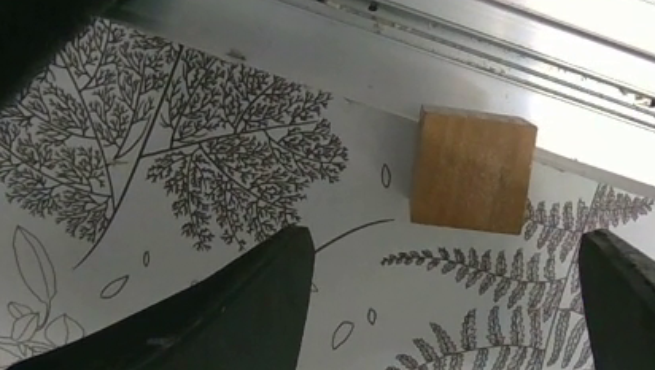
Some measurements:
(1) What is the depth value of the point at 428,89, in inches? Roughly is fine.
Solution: 7 inches.
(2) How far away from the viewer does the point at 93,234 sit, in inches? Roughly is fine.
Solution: 7 inches.
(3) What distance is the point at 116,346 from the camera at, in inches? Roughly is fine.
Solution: 4 inches.
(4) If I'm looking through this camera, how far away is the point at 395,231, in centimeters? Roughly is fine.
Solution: 18 centimeters.
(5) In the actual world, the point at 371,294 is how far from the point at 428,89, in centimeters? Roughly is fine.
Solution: 6 centimeters.
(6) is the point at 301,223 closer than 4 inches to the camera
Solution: Nope.
